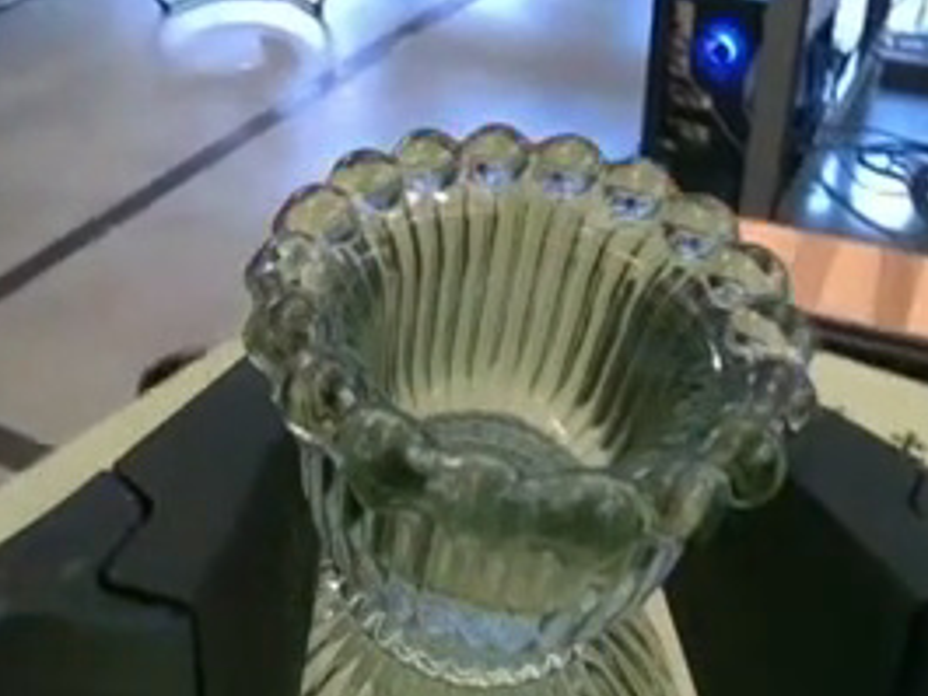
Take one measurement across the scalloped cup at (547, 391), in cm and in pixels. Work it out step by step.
Real span: about 3.6 cm
Opposite edges: (452, 142), (630, 609)
Apparent span = sqrt((630 - 452)^2 + (609 - 142)^2) = 500 px
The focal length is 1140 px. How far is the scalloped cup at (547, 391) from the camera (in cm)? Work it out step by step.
Depth = focal length * real span / apparent span = 1140 * 3.6 / 500 = 8.2 cm
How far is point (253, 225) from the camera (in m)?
2.457
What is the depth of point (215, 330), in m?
2.106
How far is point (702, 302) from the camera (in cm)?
8.2
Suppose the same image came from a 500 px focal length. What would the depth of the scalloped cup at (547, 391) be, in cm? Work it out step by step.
Depth = focal length * real span / apparent span = 500 * 3.6 / 500 = 3.6 cm
